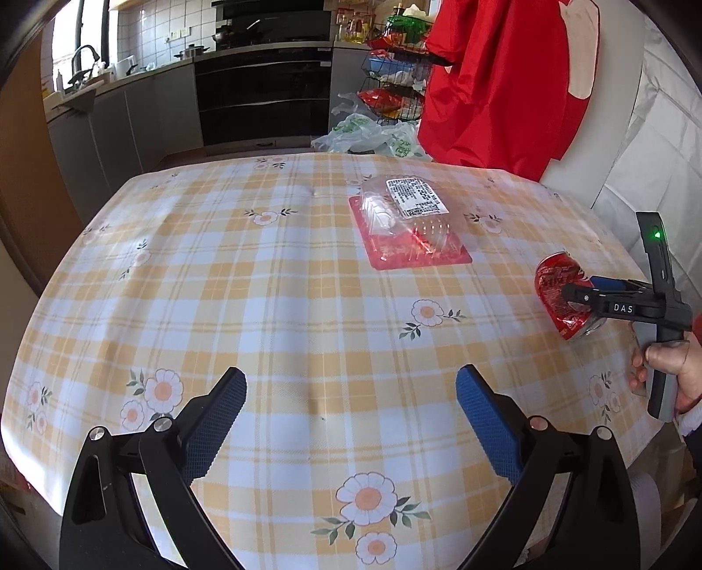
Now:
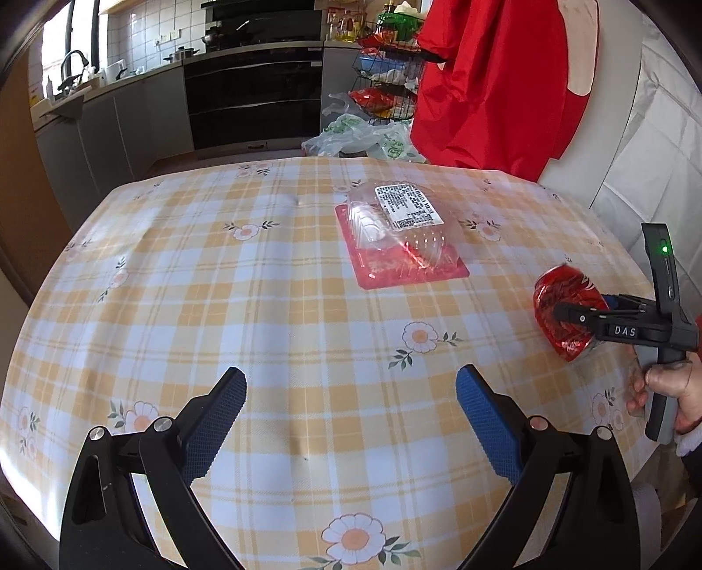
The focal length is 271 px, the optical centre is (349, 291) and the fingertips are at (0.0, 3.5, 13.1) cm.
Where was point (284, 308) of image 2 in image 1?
[303, 284]
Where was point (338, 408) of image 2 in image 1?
[353, 372]
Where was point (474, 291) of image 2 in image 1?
[477, 276]
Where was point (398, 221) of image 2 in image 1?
[408, 210]
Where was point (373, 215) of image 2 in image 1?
[385, 204]
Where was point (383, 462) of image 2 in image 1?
[395, 422]
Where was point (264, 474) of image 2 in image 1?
[283, 433]
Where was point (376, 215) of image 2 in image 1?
[387, 204]
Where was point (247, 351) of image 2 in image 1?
[269, 321]
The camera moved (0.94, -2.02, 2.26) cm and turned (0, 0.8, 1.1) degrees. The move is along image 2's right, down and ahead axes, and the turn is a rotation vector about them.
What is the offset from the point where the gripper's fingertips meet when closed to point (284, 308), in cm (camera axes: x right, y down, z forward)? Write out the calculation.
Same point in image 1: (303, 284)
Lens distortion: small
With the camera's turn undone = (303, 284) rotated by (0, -0.8, -1.1) degrees = (299, 285)
Disparity in y = 285 - 308 = -23 px
Pixels from centre = 285 - 291 = -6 px
Depth = (focal length * move down - pixels from centre * move ahead) / disparity = (271 * (-2.02) - (-6) * 2.26) / (-23) = (-547.42 - (-13.56)) / (-23) = -533.86 / (-23) = 23.2 cm
Right of the camera = (x - centre x) * depth / focal length = (284 - 349) * 23.2 / 271 = -5.6 cm
Down from the camera = (y - centre y) * depth / focal length = (308 - 291) * 23.2 / 271 = 1.5 cm
Offset = (right, down, depth) - fingertips = (-5.6, 1.5, 23.2) - (0.0, 3.5, 13.1) = (-5.6, -2.0, 10.1) cm
Between the fingers? no
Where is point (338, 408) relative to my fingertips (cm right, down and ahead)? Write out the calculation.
Same point in image 1: (353, 372)
Lens distortion: too large to triangulate
Depth by eye ≈ 17.4 cm
Right of the camera ≈ -0.8 cm
Down from the camera ≈ 8.1 cm
Offset = (right, down, depth) - fingertips = (-0.8, 8.1, 17.4) - (0.0, 3.5, 13.1) = (-0.8, 4.6, 4.3) cm
Between the fingers? no
